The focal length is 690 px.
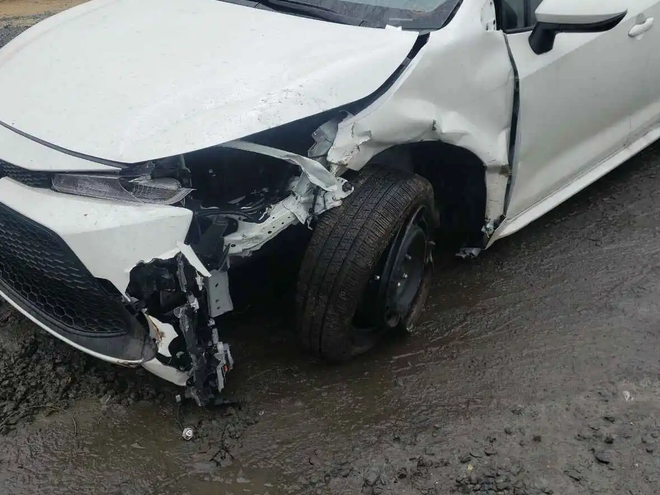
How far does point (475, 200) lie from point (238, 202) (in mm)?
1112

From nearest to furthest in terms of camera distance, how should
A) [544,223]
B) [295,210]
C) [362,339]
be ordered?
[295,210]
[362,339]
[544,223]

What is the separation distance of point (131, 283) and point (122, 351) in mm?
273

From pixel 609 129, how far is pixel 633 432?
1.68 meters

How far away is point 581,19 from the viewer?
2.57 metres

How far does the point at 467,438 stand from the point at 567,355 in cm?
66

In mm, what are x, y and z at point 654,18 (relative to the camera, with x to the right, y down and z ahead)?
(1615, -1141, 3450)

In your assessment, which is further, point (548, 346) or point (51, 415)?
point (548, 346)

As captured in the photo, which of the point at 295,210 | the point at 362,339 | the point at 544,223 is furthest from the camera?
the point at 544,223

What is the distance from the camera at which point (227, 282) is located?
7.18ft

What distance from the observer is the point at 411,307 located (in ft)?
8.97

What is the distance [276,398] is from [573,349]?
121 centimetres

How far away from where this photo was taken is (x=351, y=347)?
8.37 ft

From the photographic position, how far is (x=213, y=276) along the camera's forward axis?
214 cm

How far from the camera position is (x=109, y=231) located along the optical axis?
6.41 ft

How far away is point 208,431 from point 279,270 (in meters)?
0.68

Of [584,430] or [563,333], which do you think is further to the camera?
[563,333]

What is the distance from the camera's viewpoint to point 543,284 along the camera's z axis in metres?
3.24

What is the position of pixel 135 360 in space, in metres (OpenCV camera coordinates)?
(-0.60, 0.35, 2.14)

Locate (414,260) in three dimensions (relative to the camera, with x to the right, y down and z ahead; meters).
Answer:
(0.32, 0.05, 2.69)

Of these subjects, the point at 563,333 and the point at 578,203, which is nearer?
the point at 563,333

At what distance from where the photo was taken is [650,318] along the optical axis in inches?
118

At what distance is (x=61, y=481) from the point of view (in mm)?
2151
